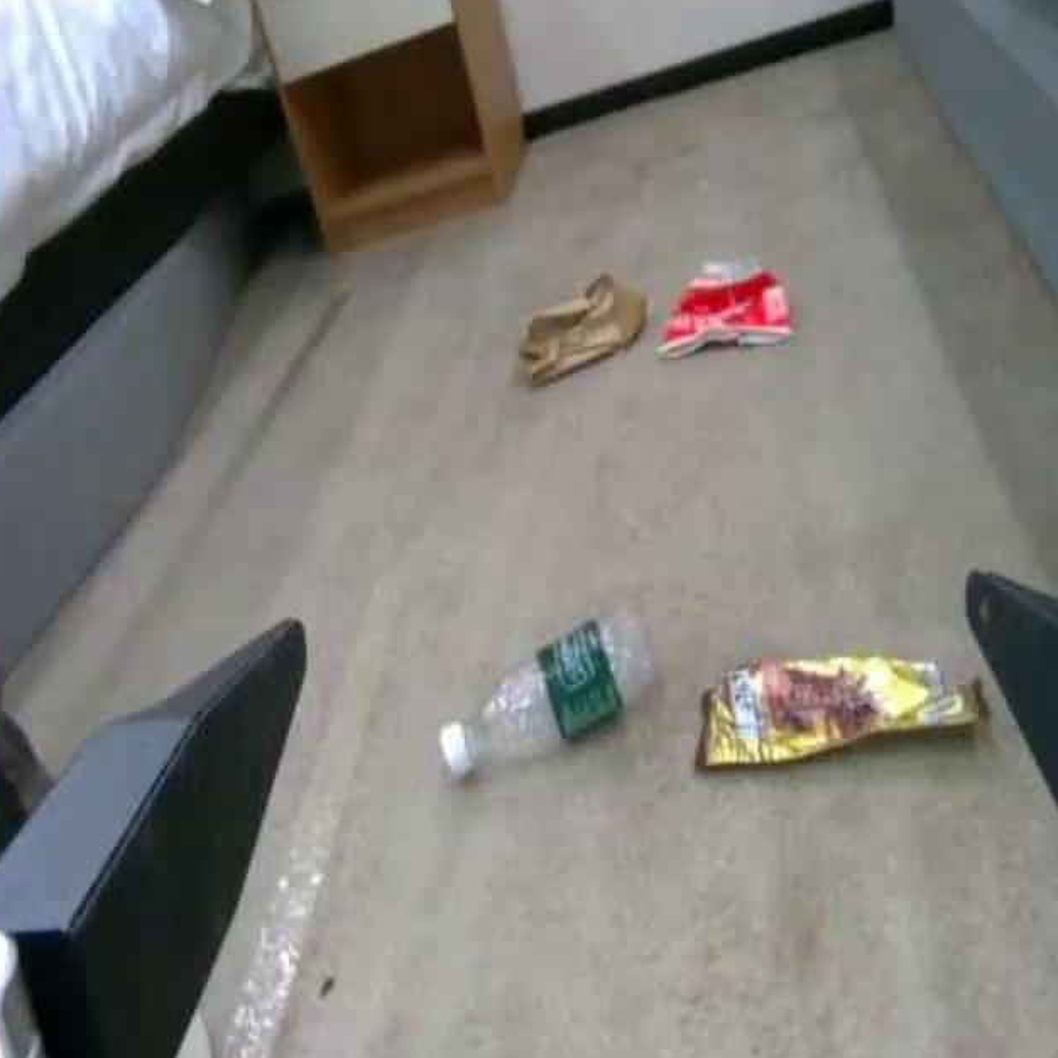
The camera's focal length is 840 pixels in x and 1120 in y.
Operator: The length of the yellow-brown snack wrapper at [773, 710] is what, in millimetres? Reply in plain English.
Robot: The estimated length of the yellow-brown snack wrapper at [773, 710] is 199 millimeters.
